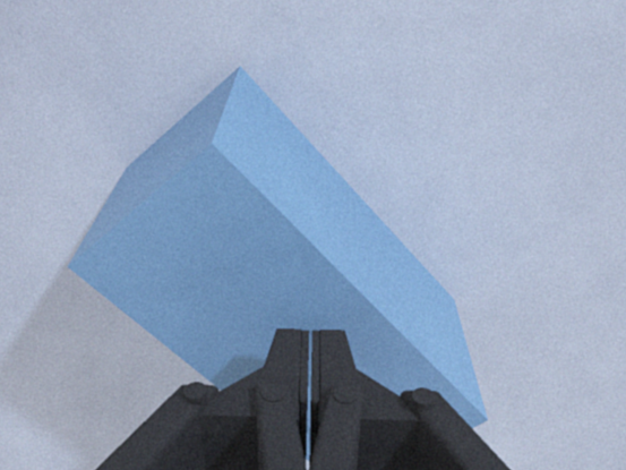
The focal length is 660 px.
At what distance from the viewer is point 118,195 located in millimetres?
171

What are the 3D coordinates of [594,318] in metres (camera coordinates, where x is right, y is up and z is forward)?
(0.095, -0.028, 0.224)

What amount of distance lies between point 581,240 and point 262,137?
0.110 metres

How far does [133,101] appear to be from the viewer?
0.186m

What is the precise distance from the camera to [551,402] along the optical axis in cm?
24.4

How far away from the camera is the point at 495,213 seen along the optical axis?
0.203 meters

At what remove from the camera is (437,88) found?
0.183m

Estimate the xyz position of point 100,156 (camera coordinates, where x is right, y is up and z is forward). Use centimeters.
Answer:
(-6.3, 2.3, 19.5)

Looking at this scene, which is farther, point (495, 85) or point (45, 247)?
point (45, 247)

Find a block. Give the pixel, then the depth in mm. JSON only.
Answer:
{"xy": [267, 256], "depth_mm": 149}

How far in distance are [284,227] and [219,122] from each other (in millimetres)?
27

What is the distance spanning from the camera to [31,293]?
0.728ft

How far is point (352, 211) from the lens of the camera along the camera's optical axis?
0.186m

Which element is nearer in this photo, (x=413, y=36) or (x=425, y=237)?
(x=413, y=36)

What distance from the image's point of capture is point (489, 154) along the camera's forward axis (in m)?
0.193

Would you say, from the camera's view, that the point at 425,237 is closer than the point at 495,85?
No

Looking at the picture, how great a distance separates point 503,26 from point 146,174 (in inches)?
3.95

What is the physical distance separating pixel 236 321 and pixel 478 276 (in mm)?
92
